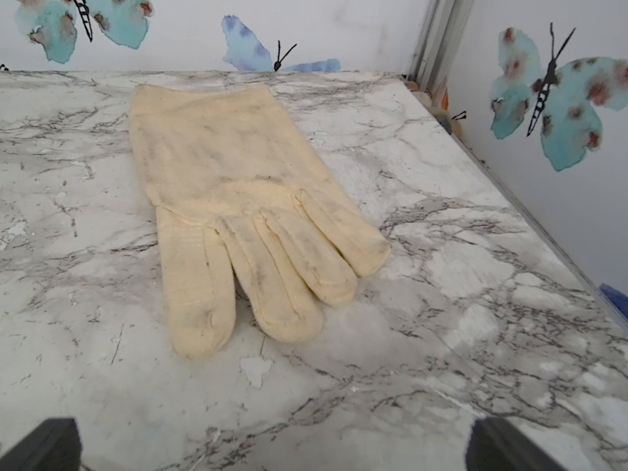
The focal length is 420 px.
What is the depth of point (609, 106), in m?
0.302
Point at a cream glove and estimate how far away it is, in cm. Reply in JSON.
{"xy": [254, 208], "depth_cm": 26.3}
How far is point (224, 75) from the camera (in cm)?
43.1
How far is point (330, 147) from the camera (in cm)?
34.3
